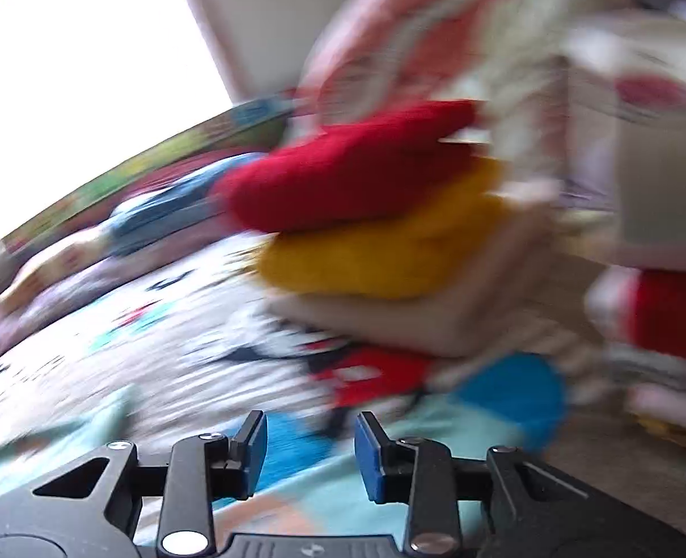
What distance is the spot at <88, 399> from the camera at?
approx. 0.393 m
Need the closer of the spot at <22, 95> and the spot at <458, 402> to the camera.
the spot at <458, 402>
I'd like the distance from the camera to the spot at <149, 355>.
approx. 0.448 m
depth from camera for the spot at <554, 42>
approx. 0.464 m
